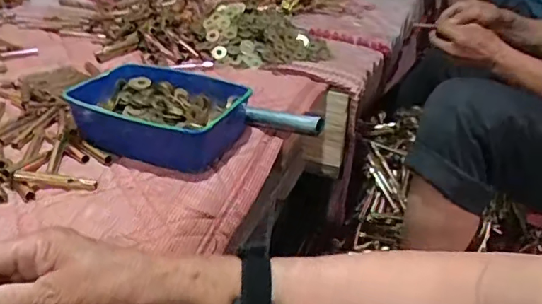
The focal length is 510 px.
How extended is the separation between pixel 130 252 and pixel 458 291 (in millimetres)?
231

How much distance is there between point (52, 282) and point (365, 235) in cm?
81.9

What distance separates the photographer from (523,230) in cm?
99.0

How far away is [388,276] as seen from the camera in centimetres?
36.9

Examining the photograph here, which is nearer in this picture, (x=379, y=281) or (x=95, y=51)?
(x=379, y=281)

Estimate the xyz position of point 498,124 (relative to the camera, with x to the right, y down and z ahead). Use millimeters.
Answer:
(335, -41, 751)

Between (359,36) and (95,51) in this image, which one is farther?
(359,36)

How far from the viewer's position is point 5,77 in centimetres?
79.6

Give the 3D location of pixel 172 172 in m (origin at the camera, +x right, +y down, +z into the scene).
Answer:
(-0.114, 0.023, 0.591)

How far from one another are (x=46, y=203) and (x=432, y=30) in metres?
0.854

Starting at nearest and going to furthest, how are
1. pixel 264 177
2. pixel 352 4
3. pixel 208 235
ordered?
pixel 208 235
pixel 264 177
pixel 352 4

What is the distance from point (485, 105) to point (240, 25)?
0.451 meters

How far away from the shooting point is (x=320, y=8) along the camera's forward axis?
4.285ft

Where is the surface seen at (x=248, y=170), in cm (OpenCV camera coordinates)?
(-2.7, 2.2, 62.1)

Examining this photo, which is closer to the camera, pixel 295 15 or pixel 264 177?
pixel 264 177

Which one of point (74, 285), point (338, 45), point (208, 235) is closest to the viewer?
point (74, 285)

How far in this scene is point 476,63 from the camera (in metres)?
1.029

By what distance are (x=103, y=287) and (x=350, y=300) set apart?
17.1 cm

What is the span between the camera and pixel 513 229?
998 millimetres

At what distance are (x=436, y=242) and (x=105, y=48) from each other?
662 millimetres

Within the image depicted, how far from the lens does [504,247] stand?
1020 mm

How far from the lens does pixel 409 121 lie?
116.4cm

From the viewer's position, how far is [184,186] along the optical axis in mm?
575
